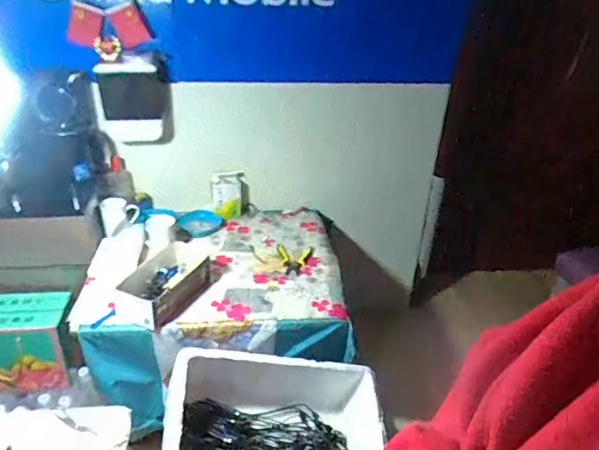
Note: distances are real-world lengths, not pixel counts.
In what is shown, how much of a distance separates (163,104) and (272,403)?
34.51 inches

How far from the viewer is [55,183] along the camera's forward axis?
144.4 cm

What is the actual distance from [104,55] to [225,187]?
51.0 centimetres

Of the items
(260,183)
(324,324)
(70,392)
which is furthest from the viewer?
(260,183)

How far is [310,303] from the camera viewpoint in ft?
4.420

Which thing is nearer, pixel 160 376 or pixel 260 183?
pixel 160 376

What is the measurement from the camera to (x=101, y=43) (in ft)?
4.309

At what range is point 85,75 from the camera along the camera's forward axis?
1347 millimetres

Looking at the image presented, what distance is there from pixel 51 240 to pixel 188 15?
0.738m

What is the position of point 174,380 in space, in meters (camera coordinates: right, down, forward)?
(-0.302, 0.374, 1.208)

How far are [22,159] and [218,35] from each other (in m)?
0.653

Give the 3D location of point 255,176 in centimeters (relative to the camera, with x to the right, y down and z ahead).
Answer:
(-14.6, -16.1, 167.6)

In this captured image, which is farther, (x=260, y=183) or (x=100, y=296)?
(x=260, y=183)

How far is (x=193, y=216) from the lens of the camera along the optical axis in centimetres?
161.6

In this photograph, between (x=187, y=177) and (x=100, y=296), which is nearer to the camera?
(x=100, y=296)

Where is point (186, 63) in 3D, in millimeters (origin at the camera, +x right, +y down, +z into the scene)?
(-356, -509, 1580)

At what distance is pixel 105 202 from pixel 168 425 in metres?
0.656

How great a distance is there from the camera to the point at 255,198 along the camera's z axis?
69.44 inches

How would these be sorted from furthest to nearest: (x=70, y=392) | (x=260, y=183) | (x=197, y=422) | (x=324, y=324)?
(x=260, y=183)
(x=70, y=392)
(x=324, y=324)
(x=197, y=422)

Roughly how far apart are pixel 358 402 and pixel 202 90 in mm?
946

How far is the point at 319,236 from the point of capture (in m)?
1.644

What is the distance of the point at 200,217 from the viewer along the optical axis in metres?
1.619

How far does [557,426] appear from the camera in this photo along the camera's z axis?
24.4cm
